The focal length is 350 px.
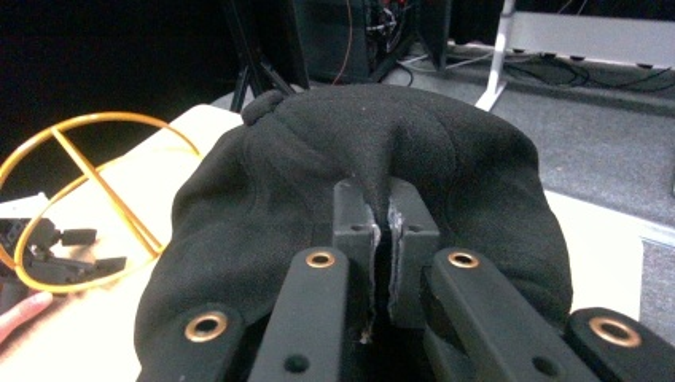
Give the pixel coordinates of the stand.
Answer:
[88,191]

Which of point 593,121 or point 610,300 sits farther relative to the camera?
point 593,121

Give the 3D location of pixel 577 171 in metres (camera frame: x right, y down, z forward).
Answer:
(0.897, -0.078, 1.275)

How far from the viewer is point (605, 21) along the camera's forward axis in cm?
125.7

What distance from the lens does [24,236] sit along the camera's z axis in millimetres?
353

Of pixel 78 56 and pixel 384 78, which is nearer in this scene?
pixel 78 56

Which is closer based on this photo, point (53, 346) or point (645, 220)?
point (53, 346)

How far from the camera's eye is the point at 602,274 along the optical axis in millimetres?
380

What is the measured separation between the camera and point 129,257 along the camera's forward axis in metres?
0.496

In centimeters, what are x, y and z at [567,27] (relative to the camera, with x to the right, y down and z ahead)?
(90.0, -63.8, 133.1)

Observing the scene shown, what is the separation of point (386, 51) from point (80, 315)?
1844mm

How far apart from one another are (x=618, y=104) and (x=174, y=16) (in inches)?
74.22

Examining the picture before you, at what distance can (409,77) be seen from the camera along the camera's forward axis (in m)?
1.918

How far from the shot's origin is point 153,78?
1.284 m

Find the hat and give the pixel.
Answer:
(374, 171)

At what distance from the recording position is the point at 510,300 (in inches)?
2.36

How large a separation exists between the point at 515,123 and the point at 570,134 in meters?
0.216

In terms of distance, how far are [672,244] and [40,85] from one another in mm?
1898

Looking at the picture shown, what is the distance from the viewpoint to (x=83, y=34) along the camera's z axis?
41.19 inches
